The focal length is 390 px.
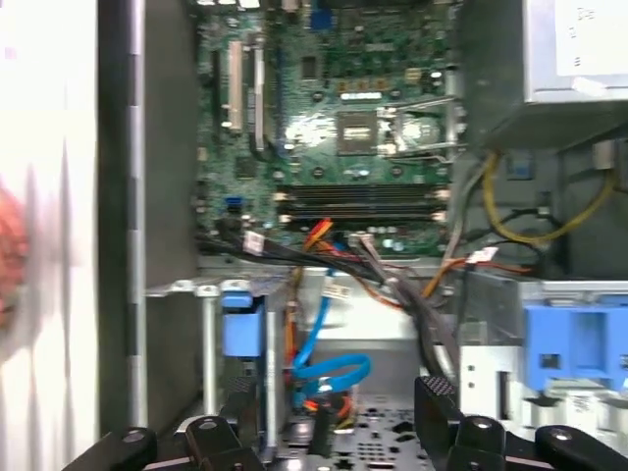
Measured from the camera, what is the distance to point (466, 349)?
227 millimetres

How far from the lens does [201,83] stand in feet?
1.264

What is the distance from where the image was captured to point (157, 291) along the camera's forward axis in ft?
0.824

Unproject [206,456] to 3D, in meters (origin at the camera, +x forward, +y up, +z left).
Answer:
(0.094, -0.053, 0.026)

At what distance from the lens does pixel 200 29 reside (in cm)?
38.7

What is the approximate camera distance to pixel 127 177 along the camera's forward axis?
0.233m

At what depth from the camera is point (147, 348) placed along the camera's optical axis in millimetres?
271

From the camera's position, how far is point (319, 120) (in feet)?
1.246

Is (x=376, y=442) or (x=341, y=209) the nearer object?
(x=376, y=442)

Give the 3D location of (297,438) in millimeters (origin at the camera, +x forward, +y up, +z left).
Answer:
(304, -156, 11)

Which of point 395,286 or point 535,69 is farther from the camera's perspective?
point 395,286

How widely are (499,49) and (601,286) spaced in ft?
0.555

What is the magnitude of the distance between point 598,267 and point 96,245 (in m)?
0.371

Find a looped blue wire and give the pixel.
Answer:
[326,370]

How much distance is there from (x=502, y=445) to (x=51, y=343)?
465 mm

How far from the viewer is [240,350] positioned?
242 mm

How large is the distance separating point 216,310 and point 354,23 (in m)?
0.304

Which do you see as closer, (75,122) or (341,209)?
(341,209)
